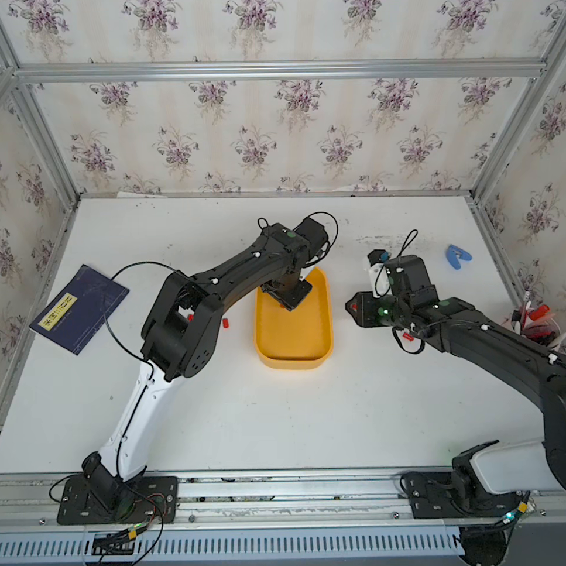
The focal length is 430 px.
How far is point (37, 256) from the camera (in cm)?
109.2
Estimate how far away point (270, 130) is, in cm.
111.8
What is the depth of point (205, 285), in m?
0.598
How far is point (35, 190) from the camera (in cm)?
109.6
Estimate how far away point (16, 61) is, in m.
0.940
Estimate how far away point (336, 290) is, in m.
1.035
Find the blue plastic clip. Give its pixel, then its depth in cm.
(452, 251), 108.5 cm
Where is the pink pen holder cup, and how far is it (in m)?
(540, 325), 0.861 m
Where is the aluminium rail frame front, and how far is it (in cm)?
(352, 526), 72.7 cm
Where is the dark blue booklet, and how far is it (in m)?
(71, 319), 0.959 m
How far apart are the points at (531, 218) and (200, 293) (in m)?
0.904
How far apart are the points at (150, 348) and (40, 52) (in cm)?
73.0
